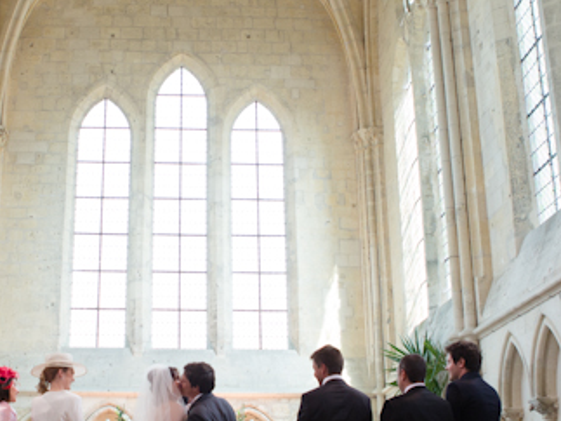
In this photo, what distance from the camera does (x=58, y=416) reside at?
507 cm

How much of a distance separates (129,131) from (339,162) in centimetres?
403

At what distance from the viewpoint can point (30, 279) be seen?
16.3m

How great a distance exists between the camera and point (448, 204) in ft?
41.8

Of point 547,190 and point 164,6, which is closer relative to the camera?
point 547,190

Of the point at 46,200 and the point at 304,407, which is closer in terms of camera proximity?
the point at 304,407

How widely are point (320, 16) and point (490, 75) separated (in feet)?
22.5

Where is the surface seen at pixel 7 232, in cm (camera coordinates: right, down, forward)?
(-497, 39, 1649)

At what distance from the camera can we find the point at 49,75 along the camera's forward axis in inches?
687

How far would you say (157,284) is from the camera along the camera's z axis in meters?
16.7

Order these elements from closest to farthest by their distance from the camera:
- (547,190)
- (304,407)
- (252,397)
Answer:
1. (304,407)
2. (547,190)
3. (252,397)

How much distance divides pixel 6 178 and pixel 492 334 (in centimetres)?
940

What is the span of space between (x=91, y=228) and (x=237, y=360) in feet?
12.0

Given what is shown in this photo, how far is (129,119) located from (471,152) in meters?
7.33

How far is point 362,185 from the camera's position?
17220mm

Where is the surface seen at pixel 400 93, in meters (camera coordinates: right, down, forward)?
(2.10, -2.07, 16.71)

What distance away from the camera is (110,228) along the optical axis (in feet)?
55.6

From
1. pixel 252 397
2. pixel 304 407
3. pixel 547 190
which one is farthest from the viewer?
pixel 252 397

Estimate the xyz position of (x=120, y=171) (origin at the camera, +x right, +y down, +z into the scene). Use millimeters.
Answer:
(-3018, -737, 17278)

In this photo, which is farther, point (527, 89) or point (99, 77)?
point (99, 77)

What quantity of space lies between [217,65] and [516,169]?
7895 millimetres

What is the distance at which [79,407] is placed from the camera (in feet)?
16.9

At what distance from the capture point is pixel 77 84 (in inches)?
687
